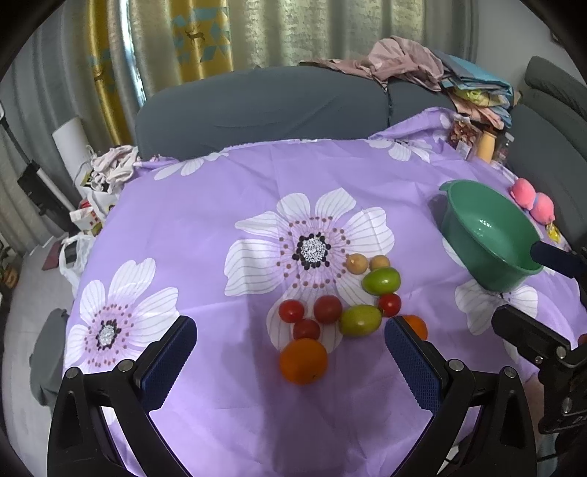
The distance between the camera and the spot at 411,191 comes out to 371 mm.
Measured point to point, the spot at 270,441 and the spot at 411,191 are 432 mm apart.
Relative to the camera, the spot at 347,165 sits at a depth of 449 mm.
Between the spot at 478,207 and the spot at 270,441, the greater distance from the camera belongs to the spot at 478,207.
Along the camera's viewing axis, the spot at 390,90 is 516 mm out.
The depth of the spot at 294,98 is 512 mm.
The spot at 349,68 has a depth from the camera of 503 mm.
